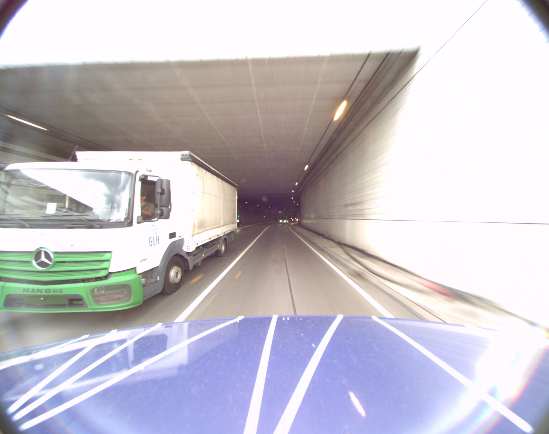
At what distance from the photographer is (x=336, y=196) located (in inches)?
424

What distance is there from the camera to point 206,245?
553cm

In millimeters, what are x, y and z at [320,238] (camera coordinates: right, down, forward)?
(3111, 1329, 13197)

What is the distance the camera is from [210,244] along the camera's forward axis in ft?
18.9

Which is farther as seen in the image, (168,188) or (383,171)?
(383,171)

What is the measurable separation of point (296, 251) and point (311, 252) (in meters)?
0.70

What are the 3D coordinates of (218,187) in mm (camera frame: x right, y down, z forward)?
(-1929, -1070, 6477)

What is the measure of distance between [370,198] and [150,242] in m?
6.59

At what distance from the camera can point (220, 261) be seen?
725 cm

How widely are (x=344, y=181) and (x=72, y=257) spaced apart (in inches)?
373

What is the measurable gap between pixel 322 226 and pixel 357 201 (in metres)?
6.41

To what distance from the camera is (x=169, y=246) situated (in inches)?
148

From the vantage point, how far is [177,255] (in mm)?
4171

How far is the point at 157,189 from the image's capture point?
3.15m

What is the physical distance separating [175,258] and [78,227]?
62.5 inches

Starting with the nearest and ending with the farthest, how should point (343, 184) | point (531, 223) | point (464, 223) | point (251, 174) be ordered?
point (531, 223) → point (464, 223) → point (343, 184) → point (251, 174)

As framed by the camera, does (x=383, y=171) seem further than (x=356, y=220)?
No

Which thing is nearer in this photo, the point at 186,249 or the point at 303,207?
the point at 186,249

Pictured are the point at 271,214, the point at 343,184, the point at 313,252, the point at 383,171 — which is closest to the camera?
the point at 383,171

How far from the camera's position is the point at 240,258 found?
310 inches

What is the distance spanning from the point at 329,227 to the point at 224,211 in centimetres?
741

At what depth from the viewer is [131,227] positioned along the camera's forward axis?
2907mm

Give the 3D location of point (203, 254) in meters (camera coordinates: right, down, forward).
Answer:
(-2.31, 1.11, 6.16)
